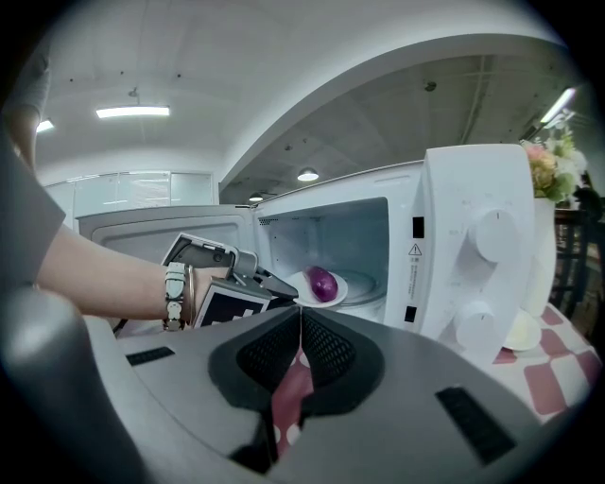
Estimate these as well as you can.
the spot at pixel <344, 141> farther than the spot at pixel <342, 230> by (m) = 2.51
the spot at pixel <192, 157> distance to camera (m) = 2.42
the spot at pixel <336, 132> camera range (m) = 2.71
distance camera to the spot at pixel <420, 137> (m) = 2.34
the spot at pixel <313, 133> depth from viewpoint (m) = 2.76
